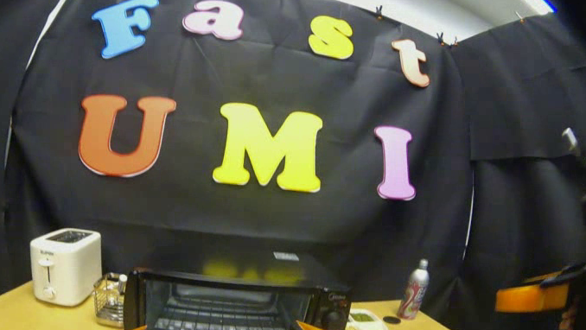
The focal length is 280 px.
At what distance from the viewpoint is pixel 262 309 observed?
0.522 metres

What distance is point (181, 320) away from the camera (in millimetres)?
403

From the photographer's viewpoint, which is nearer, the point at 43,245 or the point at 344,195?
the point at 43,245

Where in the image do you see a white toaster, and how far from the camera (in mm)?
[66,264], 382 mm

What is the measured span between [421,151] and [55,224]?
139.4 cm

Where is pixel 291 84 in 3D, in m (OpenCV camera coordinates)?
(0.008, -0.342, 0.993)

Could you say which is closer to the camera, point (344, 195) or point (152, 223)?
point (152, 223)

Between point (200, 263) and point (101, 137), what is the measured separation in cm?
63.7

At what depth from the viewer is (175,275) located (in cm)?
32.8

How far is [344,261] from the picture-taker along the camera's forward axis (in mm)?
917

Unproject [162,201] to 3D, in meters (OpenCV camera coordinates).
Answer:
(-0.401, 0.122, 0.774)

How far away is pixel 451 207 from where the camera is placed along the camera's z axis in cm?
107.3

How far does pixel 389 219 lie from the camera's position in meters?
0.988

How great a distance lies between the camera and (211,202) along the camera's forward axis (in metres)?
0.826

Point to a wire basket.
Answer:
(110, 298)

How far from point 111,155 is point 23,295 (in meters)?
0.557

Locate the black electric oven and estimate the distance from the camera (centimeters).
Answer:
(230, 307), 50.2 centimeters

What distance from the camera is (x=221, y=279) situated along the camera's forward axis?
341mm

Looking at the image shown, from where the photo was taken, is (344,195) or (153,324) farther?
(344,195)

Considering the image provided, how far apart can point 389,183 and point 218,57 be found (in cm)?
81.2
